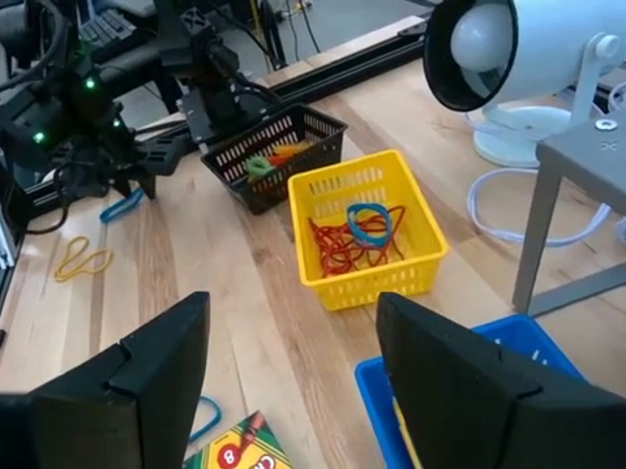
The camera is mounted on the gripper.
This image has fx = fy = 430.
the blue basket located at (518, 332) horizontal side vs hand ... right
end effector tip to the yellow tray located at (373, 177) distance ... 35.7 centimeters
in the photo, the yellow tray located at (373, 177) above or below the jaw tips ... above
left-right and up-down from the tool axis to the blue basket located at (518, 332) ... 15.4 centimeters right / 9.2 centimeters down
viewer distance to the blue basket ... 26.1 centimeters
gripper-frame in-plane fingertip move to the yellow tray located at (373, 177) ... 11.4 centimeters right / 4.3 centimeters down
